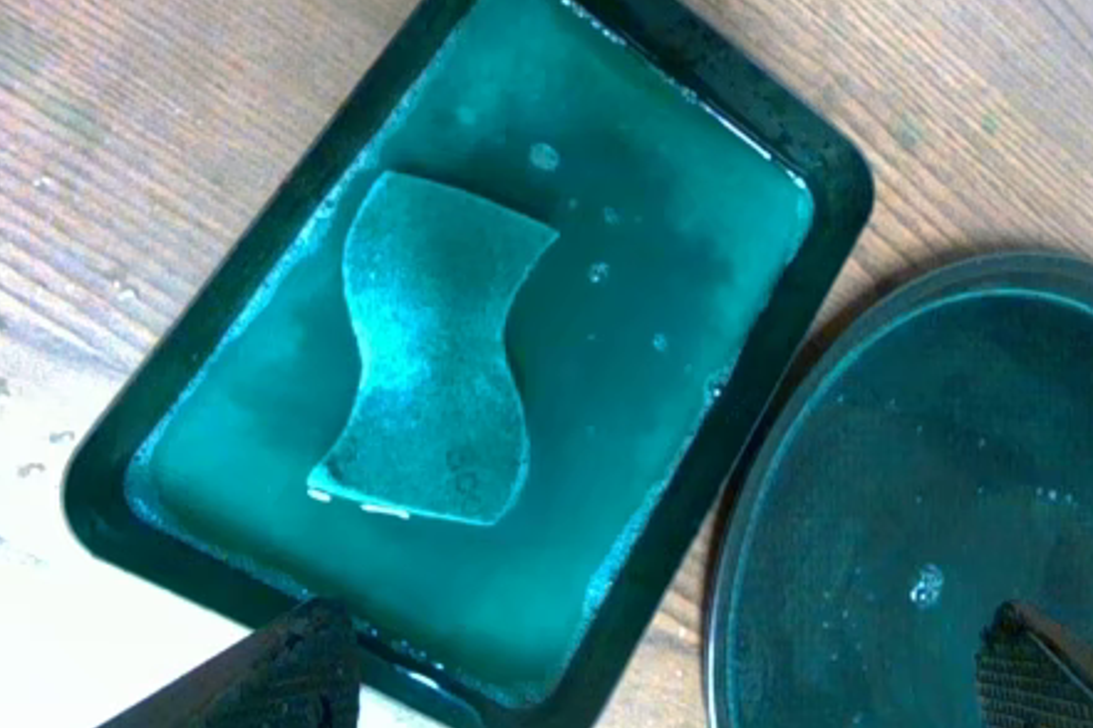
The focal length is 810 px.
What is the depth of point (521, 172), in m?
0.324
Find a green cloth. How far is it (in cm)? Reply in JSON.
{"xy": [430, 355], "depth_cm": 30.4}
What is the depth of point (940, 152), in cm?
40.1
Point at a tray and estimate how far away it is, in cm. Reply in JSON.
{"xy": [1000, 528], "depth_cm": 38.9}
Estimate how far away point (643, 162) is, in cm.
34.2
